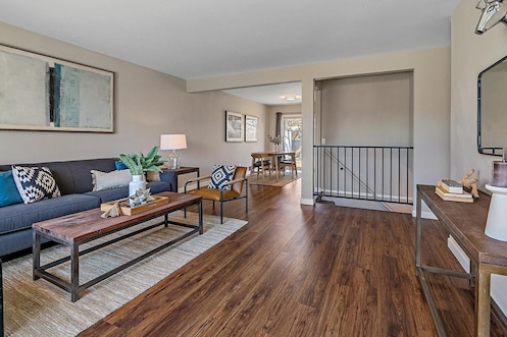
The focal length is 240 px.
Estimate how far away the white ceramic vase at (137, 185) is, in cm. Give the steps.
Endpoints: (133, 175), (133, 194)
True span ~ 20.2 cm
Span in pixels = 194 - 175 = 19 px
Depth = focal length * true span / span in pixels = 240 * 20.2 / 19 = 255.2 cm
